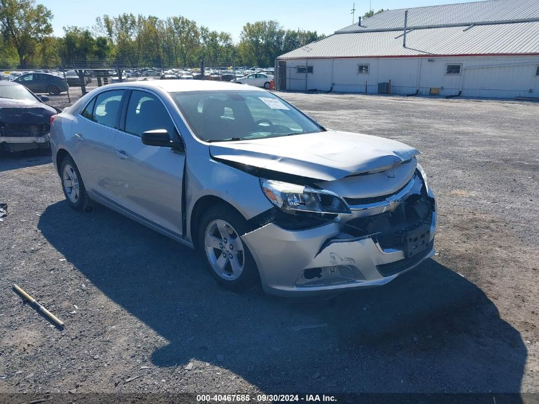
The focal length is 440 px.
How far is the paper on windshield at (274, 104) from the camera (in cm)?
505.9
